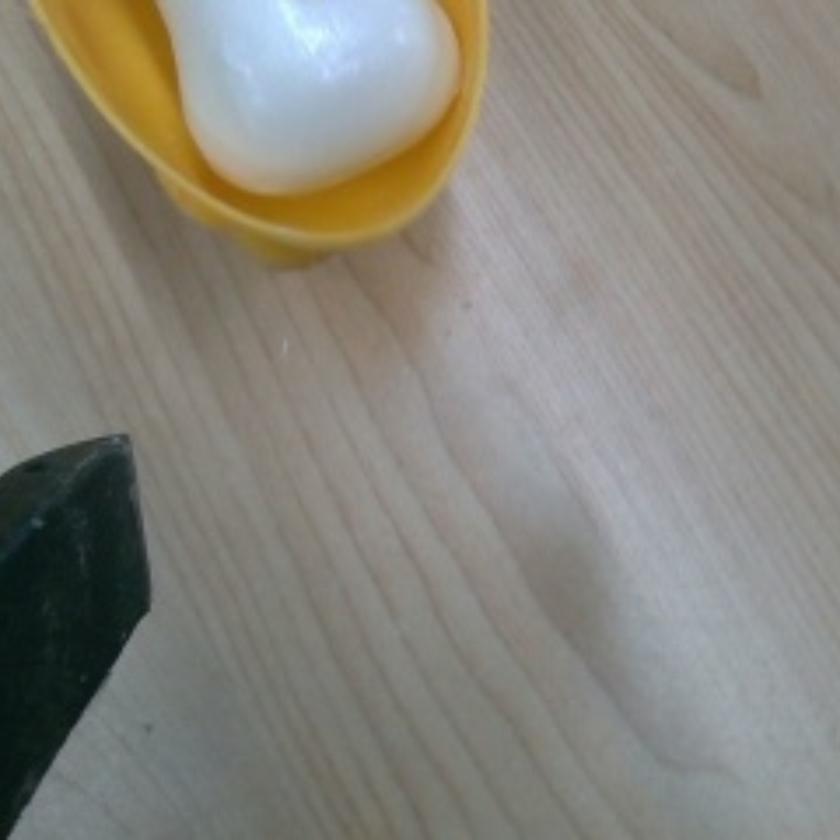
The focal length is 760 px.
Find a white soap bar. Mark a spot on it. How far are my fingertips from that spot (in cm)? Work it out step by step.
Where the fingertips would meet: pixel (517, 463), depth ≈ 11.2 cm
White soap bar: pixel (316, 78), depth ≈ 12.5 cm
Ahead = object depth - fingertip depth = 12.5 - 11.2 = 1.3 cm
Right of the fingertips ≈ -3.2 cm
Down from the fingertips ≈ -6.3 cm
Distance = sqrt(ahead^2 + right^2 + down^2) = sqrt(1.3^2 + (-3.2)^2 + (-6.3)^2) = 7.2 cm
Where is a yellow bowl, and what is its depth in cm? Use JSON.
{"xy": [110, 40], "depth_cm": 14.2}
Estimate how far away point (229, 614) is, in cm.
16.7
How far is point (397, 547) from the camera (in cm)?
17.1
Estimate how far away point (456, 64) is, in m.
0.13
